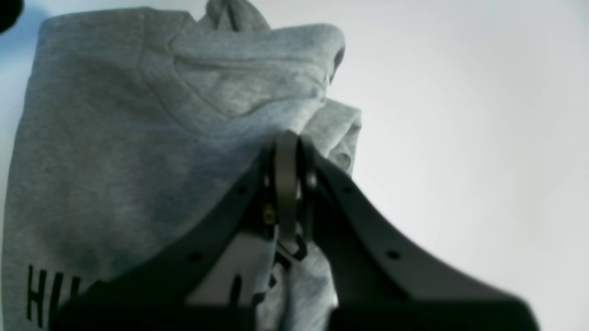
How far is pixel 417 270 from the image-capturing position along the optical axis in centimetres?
5.4

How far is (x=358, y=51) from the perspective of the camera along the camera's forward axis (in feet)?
0.734

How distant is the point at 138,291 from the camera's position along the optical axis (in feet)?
0.159

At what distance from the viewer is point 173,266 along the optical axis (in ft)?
0.180

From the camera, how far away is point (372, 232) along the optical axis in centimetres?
6.5

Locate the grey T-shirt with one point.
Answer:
(115,138)

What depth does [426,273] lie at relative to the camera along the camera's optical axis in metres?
0.053

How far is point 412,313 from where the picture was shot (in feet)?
0.123

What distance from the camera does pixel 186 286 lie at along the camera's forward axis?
0.163 ft

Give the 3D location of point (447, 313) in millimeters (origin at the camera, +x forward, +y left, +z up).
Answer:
(37, -23, -22)

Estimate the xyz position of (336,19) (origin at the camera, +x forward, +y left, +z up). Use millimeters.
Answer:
(226, -37, 132)
